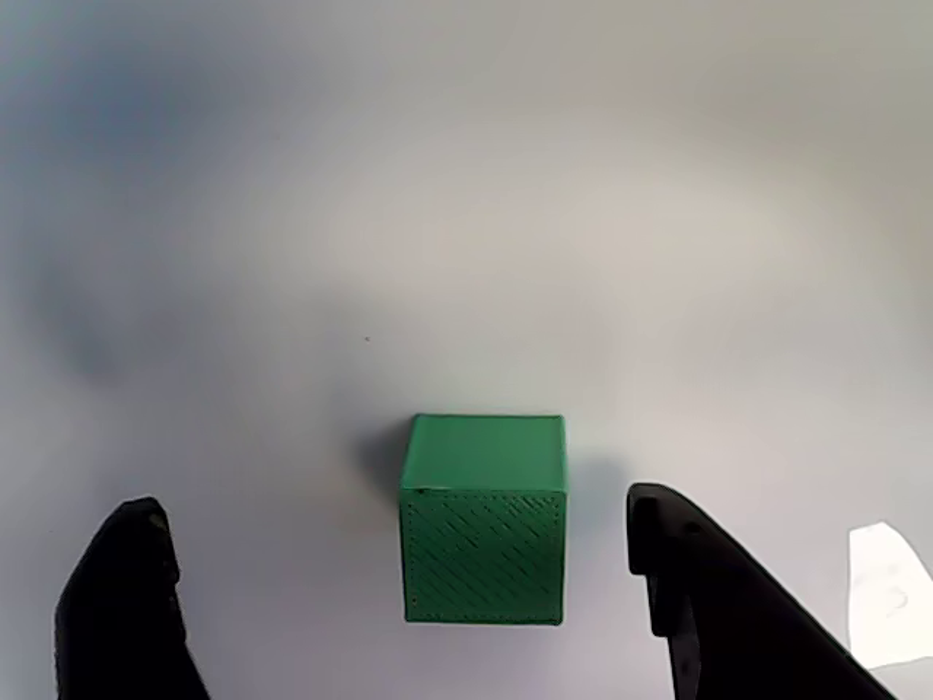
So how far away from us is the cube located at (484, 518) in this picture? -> Roughly 10.0 centimeters.
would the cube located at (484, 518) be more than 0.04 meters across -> No.
